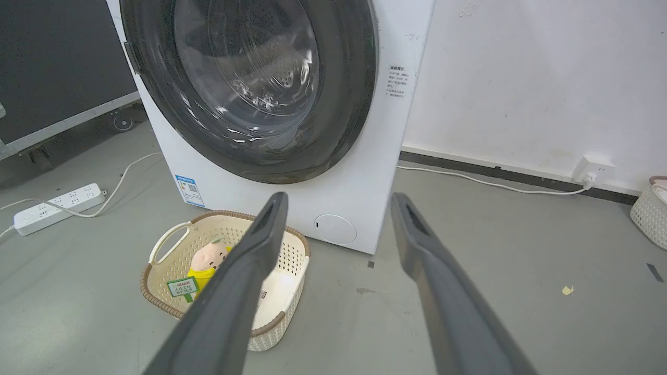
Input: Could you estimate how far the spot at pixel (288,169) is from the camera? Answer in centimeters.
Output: 51.6 cm.
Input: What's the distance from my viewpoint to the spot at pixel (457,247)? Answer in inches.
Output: 29.0 in.
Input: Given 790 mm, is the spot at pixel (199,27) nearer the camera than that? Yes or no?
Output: Yes.
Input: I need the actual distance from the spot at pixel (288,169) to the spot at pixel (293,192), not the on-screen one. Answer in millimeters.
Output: 111 mm.
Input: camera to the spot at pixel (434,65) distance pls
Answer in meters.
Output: 0.840 m.
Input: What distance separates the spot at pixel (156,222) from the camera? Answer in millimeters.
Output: 771 mm.
